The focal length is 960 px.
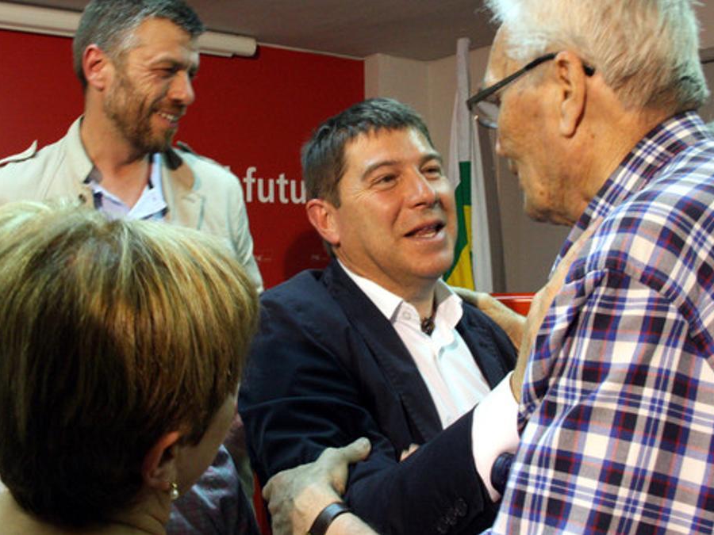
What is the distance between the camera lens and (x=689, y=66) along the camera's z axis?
113cm

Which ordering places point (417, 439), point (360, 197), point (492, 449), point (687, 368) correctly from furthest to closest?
point (360, 197) → point (417, 439) → point (492, 449) → point (687, 368)

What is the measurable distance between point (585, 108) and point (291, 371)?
34.0 inches

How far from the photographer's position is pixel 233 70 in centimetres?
587

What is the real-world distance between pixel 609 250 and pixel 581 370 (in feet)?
0.39

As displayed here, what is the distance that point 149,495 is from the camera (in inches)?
42.5

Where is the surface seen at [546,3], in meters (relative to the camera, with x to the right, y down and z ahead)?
(0.23, -0.32, 1.16)

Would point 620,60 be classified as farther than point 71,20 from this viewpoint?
No

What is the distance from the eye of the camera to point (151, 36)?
2530 mm

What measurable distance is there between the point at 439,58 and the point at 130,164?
14.4ft

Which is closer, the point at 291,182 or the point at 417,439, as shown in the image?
the point at 417,439

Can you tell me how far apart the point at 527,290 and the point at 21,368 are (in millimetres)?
5392

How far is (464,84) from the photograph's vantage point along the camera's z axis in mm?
5024

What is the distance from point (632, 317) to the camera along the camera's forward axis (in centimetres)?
89

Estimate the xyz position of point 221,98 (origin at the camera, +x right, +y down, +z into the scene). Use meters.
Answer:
(-0.81, -1.01, 5.78)

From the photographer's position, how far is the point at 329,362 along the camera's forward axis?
1805mm

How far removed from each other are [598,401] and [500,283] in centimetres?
520

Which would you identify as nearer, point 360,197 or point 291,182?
point 360,197

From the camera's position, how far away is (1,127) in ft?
16.5

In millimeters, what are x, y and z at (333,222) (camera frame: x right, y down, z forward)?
(-53, -102, 2174)

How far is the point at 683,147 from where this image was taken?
41.9 inches

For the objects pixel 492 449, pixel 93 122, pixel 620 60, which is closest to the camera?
pixel 620 60

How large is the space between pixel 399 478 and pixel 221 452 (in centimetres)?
28
